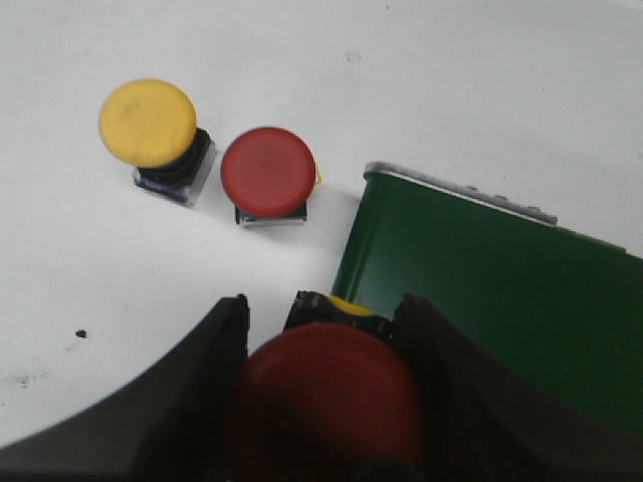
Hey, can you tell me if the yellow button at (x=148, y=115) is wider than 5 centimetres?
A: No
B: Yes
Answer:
A
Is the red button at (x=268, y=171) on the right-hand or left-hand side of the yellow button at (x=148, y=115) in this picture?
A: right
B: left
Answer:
A
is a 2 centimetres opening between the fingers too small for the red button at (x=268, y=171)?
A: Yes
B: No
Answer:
A
